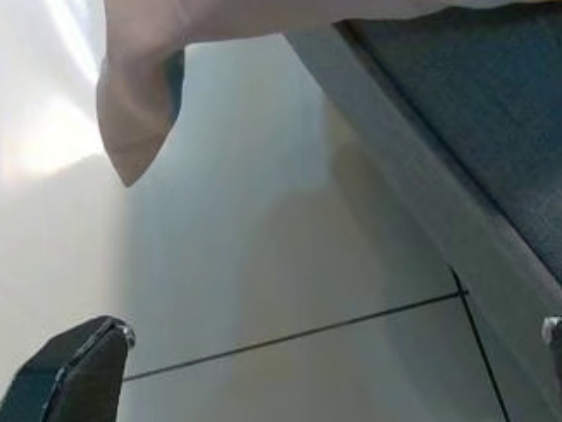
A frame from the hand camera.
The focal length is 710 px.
| sensor-to-point [26, 93] distance | 748 mm. |
| camera-to-point [528, 28] distance | 291 mm. |
| depth of point [149, 409] | 601 mm. |
